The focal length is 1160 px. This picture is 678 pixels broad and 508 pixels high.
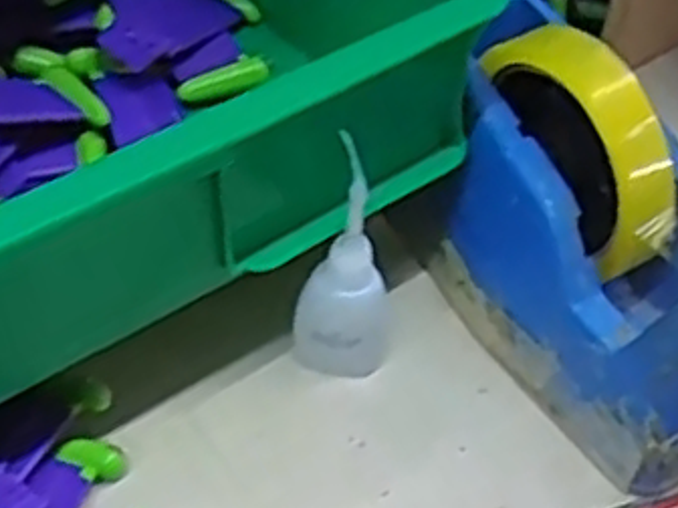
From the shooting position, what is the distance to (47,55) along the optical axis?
0.460 m

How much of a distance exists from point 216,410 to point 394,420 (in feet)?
0.225

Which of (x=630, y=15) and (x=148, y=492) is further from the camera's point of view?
(x=630, y=15)

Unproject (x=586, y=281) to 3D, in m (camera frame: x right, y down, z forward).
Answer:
(0.090, 0.010, 0.427)

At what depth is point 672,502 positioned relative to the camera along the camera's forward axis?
426 millimetres

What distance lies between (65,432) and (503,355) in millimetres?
174

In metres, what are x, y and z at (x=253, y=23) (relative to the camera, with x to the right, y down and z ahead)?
(-0.037, -0.100, 0.508)

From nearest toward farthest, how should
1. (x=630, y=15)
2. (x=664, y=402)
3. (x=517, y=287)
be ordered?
(x=664, y=402)
(x=517, y=287)
(x=630, y=15)

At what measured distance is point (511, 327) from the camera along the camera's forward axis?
0.460 m

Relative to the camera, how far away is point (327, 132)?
14.88 inches

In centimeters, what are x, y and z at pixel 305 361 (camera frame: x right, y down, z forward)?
(-1.3, 4.3, 45.8)

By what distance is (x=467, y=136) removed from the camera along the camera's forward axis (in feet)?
1.481

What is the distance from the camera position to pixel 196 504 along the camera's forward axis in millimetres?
415

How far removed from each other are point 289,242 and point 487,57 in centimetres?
11.2

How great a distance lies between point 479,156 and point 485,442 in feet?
0.358

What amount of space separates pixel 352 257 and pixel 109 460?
0.115 m

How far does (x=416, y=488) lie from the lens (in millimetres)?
425

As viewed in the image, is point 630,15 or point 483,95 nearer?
point 483,95

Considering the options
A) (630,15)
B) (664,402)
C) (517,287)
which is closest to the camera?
(664,402)

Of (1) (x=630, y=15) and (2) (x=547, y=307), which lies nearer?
(2) (x=547, y=307)

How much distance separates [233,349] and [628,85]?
0.182 m

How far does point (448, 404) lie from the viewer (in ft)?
1.493

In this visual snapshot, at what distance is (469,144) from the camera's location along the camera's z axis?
45.1 cm
